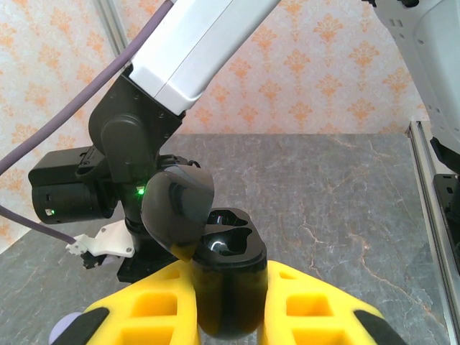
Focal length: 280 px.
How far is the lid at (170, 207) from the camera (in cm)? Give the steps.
Real size ≈ 1.7 cm
Endpoints: (143, 199), (207, 219)
Apparent size = √((207 - 143)² + (219 - 199)²) = 67 px
Depth = focal length · real size / apparent size = 280 · 1.7 / 67 = 7.1 cm
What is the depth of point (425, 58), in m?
0.24
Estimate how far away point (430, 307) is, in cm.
30.4
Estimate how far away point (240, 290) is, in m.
0.07
